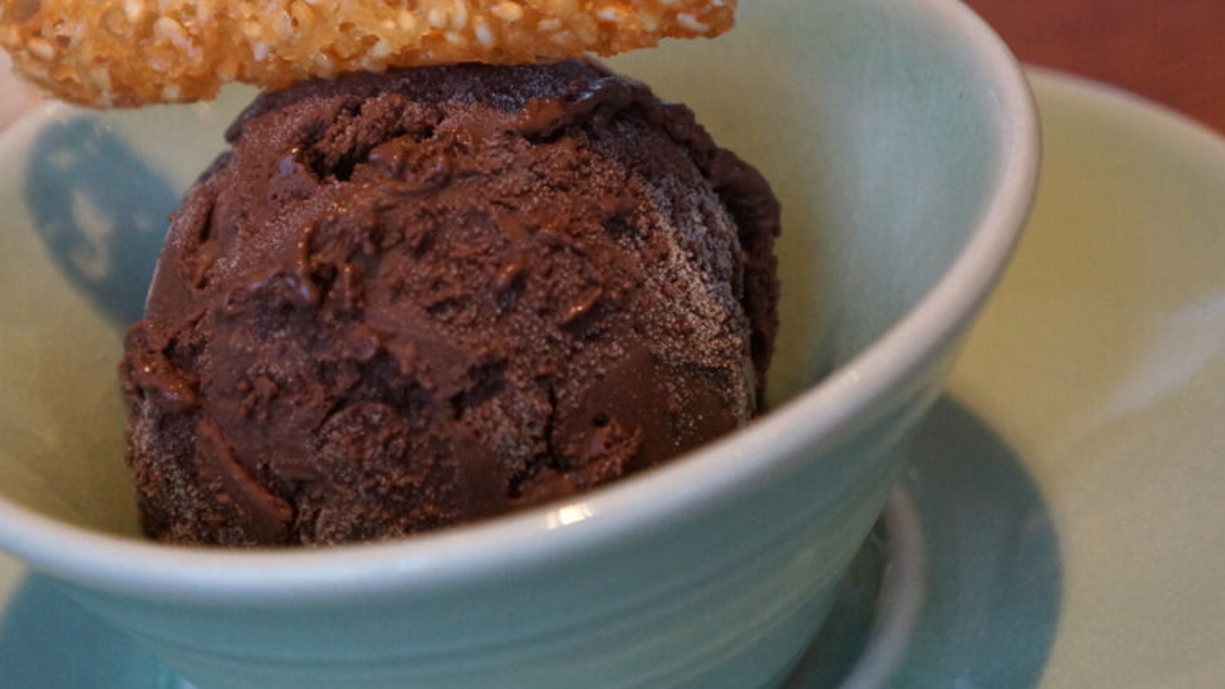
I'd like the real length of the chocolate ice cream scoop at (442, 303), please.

6 cm.

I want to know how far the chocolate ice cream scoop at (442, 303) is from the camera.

20 cm.

